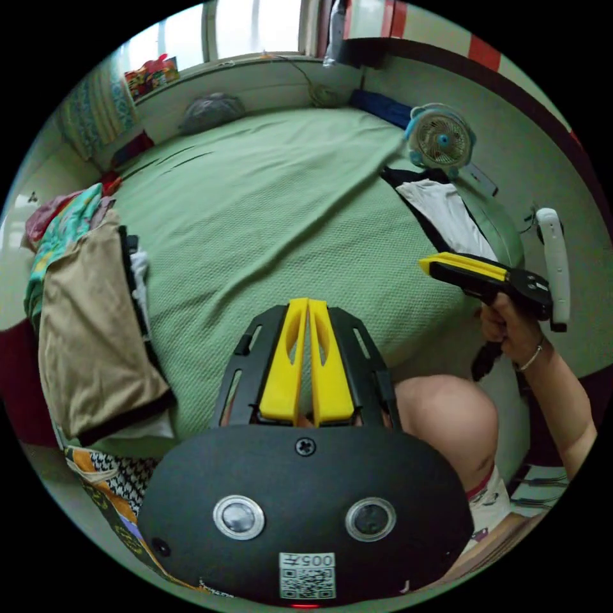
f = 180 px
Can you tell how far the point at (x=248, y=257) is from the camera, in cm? 31.0 centimeters.
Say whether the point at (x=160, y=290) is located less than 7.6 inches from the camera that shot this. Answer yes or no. No.
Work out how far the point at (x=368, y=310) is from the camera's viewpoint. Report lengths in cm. 29.5 centimeters.
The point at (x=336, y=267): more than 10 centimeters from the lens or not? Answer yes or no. Yes.
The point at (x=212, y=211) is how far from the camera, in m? 0.348 meters.
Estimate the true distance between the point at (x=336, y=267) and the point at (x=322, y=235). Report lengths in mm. 78 millimeters.
